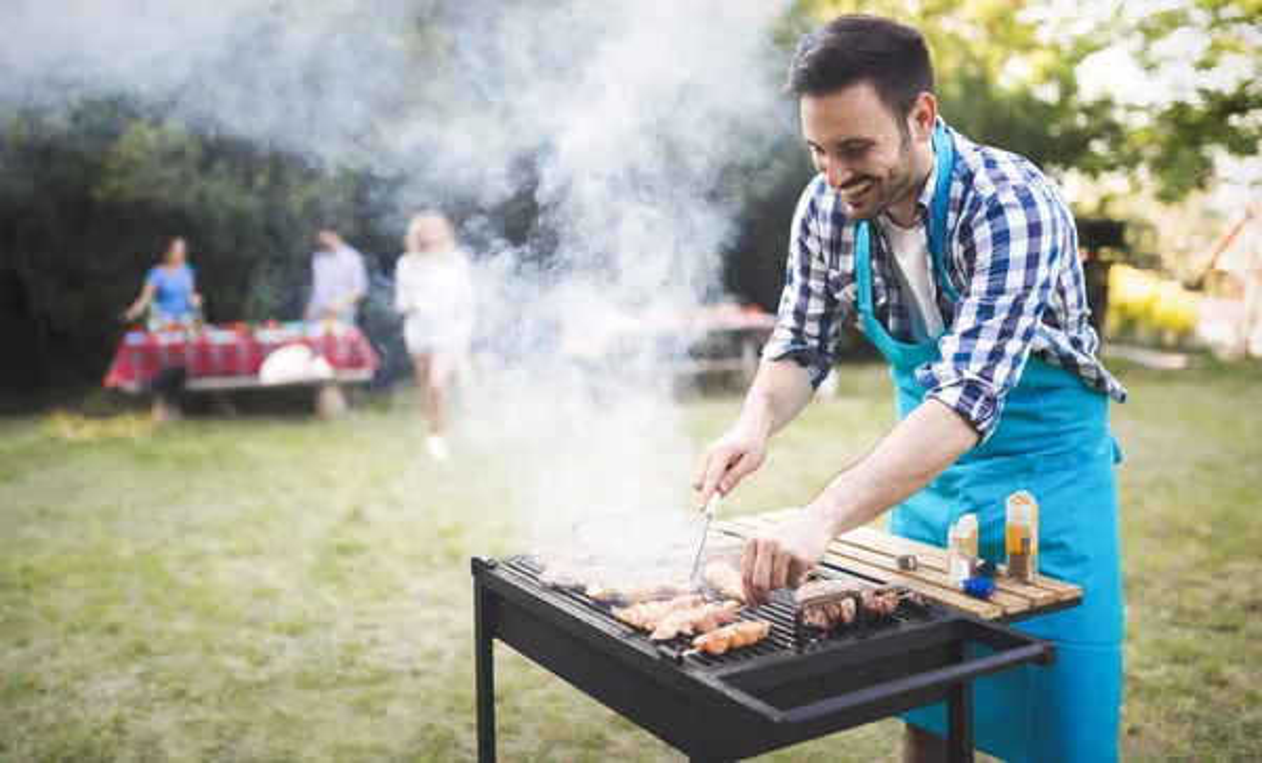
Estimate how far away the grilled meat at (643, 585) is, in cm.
237.9
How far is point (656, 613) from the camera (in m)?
2.168
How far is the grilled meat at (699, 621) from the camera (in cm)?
213.5
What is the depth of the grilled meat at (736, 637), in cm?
204.3
